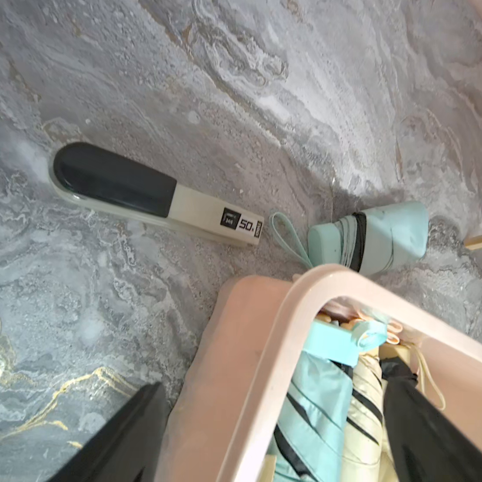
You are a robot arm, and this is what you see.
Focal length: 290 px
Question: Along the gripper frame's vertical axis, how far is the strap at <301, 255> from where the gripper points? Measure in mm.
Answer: 70mm down

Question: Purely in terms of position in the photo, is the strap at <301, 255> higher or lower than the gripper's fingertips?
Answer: higher

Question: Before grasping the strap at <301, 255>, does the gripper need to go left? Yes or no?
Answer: no

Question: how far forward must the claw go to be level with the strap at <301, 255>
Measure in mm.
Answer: 191mm

